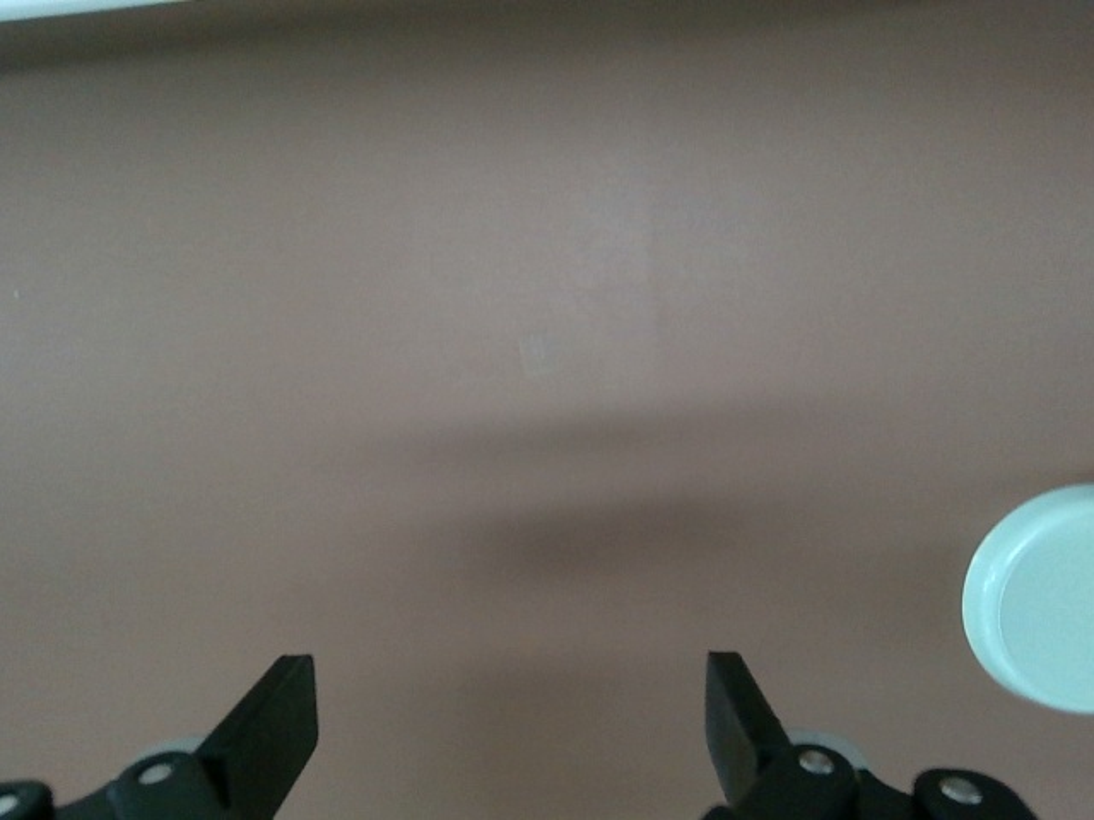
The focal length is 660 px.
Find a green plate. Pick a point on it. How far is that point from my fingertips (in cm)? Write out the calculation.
Where the fingertips would meet: pixel (510, 667), depth ≈ 16.4 cm
Green plate: pixel (1045, 598), depth ≈ 48.5 cm
Ahead = object depth − fingertip depth = 48.5 − 16.4 = 32.1 cm
Right of the fingertips ≈ 37.4 cm
Down from the fingertips ≈ 7.2 cm
Total distance = √(ahead² + right² + down²) = √(32.1² + 37.4² + 7.2²) = 49.8 cm
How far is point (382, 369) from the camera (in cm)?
51.9
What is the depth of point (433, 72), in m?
0.49
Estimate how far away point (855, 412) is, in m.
0.50
